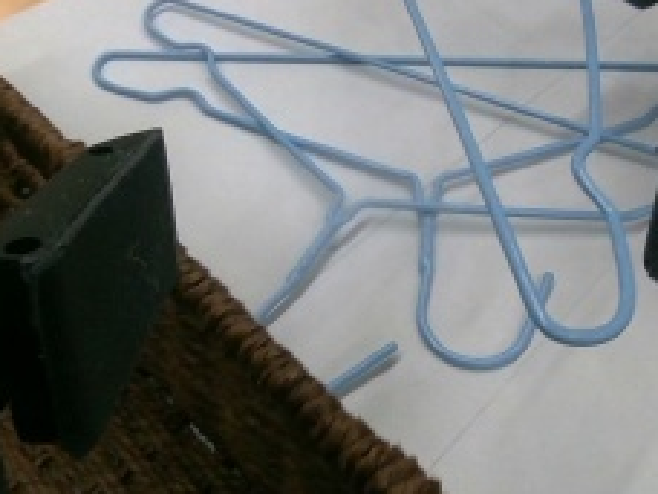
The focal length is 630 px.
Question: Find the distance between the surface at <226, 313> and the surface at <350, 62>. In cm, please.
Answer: Roughly 26.8cm.

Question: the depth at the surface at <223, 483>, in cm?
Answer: Roughly 22.7cm.

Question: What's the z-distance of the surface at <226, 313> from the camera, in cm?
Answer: Roughly 13.7cm.

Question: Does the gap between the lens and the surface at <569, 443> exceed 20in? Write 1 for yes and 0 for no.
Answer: 0

